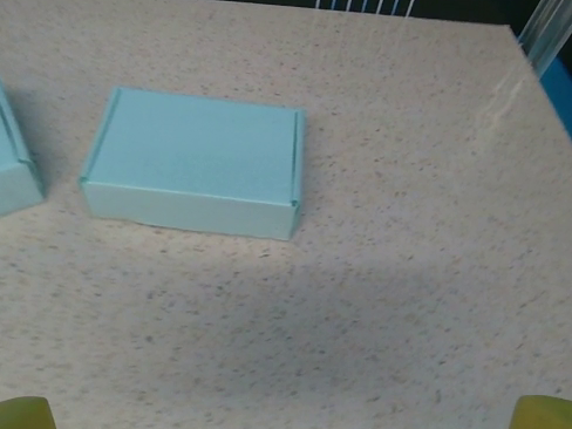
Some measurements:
- wondering how long the small box @ (197, 163) is
(in cm) Answer in JSON.
- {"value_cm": 15.1}
